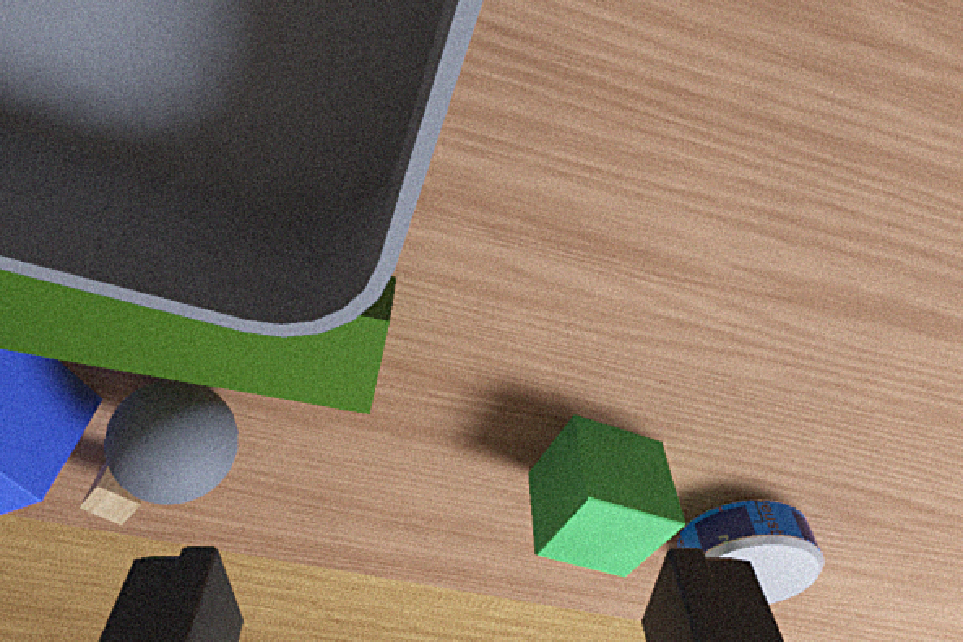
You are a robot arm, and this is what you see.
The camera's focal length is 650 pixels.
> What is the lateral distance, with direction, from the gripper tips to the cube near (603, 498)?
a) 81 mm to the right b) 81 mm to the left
a
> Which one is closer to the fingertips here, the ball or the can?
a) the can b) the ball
b
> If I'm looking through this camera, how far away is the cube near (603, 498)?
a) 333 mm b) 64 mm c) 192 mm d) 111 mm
a
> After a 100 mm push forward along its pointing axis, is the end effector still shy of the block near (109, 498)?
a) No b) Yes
b
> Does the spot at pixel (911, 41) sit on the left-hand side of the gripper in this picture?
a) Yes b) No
b
